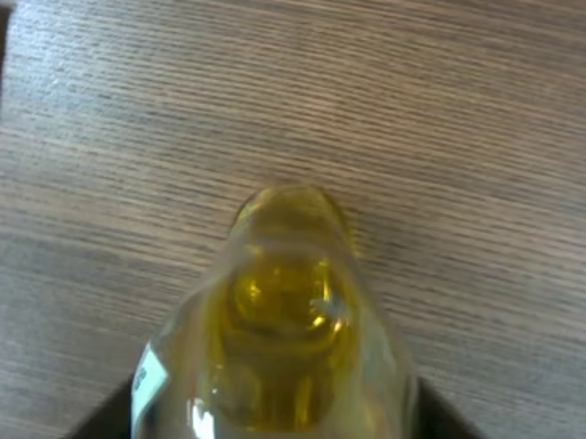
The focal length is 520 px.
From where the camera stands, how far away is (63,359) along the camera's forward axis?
209 mm

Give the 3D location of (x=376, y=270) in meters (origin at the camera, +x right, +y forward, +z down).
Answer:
(0.031, 0.197, 0.019)

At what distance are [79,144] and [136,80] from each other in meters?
0.033

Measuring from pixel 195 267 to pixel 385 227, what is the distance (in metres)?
0.074

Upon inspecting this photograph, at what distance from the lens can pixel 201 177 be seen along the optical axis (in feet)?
0.636

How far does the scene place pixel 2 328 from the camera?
20.8 centimetres

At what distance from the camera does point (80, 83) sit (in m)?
0.190

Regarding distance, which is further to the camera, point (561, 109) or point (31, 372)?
point (31, 372)

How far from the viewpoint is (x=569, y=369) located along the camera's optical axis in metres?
0.201

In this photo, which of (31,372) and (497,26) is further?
(31,372)

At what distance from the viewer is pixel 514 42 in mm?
181

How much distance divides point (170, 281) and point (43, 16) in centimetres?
11.0

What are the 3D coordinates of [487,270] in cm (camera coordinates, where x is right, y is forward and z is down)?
(7.2, 19.5, 1.9)

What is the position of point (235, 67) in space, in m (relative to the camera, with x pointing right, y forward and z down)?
(-0.021, 0.186, -0.055)

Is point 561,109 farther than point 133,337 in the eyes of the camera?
No

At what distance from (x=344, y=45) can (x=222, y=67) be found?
44 millimetres

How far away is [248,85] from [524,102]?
0.324 ft

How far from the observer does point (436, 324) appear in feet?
0.656

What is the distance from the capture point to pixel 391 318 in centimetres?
20.0

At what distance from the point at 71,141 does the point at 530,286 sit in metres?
0.182

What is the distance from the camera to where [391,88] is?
18.6cm
